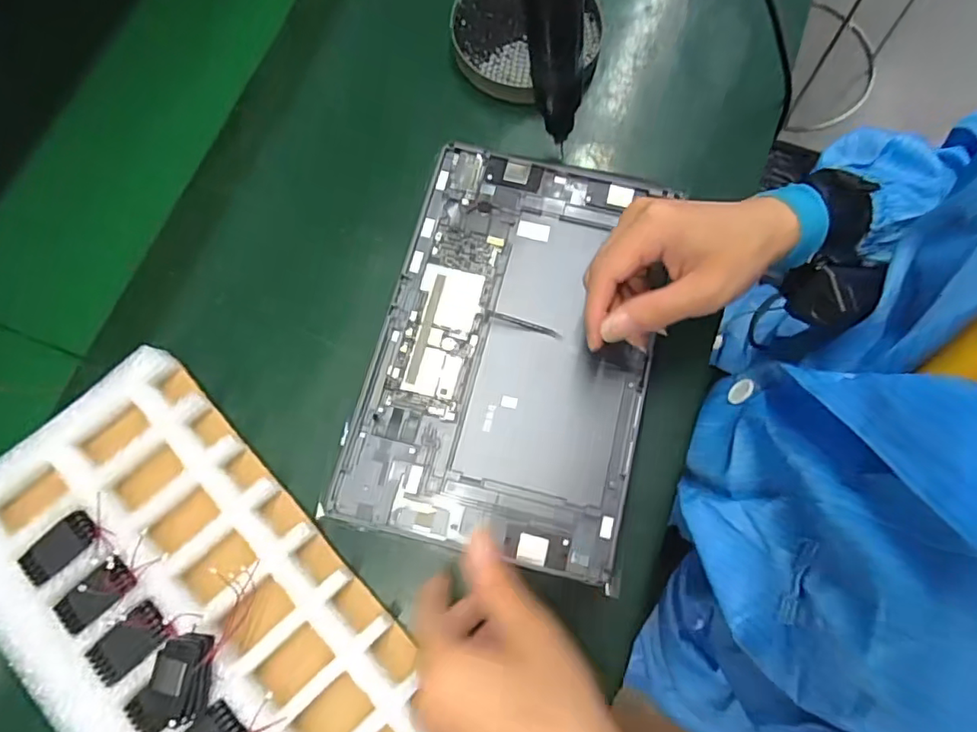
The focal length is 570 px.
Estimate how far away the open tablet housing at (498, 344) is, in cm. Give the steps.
Opposite edges: (559, 165), (456, 547)
Physical size ≈ 24.8 cm
Size in pixels = √((559 − 456)² + (547 − 165)²) = 396 px
Depth = focal length × physical size / size in pixels = 570 × 24.8 / 396 = 35.7 cm
